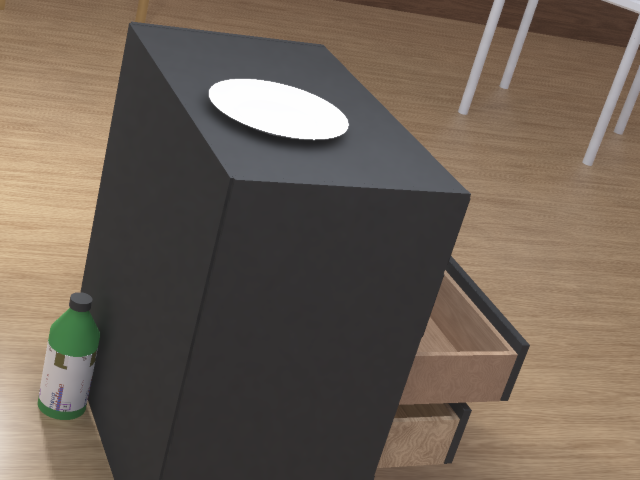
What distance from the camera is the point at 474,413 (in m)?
1.89

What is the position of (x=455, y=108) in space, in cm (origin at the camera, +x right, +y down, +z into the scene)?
(38.8, -37.7, 327.0)

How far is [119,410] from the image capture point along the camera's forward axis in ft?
4.98

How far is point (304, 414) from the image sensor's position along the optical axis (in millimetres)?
1386

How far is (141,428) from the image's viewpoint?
1.43 meters

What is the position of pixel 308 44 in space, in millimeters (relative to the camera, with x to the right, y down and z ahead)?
(-17, -283, 1651)

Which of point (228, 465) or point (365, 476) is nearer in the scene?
point (228, 465)

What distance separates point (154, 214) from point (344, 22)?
247.5cm

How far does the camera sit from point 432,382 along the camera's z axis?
1462 millimetres

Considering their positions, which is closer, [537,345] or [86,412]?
[86,412]

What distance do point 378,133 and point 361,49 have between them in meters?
2.19

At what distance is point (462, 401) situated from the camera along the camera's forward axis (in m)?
1.50

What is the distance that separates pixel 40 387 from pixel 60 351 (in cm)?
8.7

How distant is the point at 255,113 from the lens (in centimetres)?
134.8

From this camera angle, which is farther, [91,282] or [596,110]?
[596,110]

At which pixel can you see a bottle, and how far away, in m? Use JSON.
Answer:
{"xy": [69, 361], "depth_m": 1.567}

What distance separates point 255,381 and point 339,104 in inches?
14.81

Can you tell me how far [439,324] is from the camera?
1655 millimetres
